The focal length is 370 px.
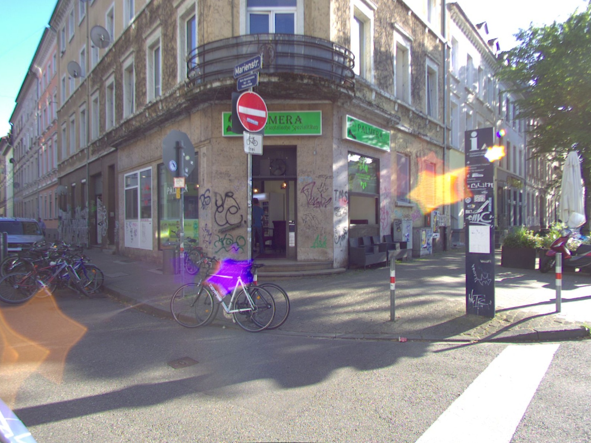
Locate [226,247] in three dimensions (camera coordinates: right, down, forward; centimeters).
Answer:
(-175, 64, 932)

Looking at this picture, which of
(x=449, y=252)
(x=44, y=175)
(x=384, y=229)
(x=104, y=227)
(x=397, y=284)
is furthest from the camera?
(x=44, y=175)

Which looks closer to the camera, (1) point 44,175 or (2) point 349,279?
(2) point 349,279

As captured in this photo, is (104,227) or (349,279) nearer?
(349,279)

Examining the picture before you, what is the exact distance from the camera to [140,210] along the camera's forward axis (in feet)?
43.3

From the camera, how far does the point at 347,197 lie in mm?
9813

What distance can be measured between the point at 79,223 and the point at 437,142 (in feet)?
61.7

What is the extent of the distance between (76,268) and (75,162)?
1530 centimetres

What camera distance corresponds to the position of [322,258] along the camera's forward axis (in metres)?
9.36

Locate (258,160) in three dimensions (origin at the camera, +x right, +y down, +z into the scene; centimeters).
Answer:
(-99, -158, 979)

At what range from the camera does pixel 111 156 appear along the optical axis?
627 inches

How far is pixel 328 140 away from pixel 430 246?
6465 mm

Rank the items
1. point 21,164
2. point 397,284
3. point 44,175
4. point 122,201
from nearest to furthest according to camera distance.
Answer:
point 397,284 → point 122,201 → point 44,175 → point 21,164

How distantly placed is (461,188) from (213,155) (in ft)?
43.3

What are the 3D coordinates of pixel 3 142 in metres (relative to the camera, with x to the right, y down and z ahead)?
(-44.56, -11.73, 54.94)

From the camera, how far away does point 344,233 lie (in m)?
9.71

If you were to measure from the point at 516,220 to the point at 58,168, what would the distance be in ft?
108

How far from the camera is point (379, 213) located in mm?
11299

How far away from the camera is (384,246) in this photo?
1051 cm

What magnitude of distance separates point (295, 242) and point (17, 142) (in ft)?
155

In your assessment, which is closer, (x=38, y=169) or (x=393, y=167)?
(x=393, y=167)

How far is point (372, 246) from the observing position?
10498 millimetres

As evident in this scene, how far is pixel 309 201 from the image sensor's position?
9332mm
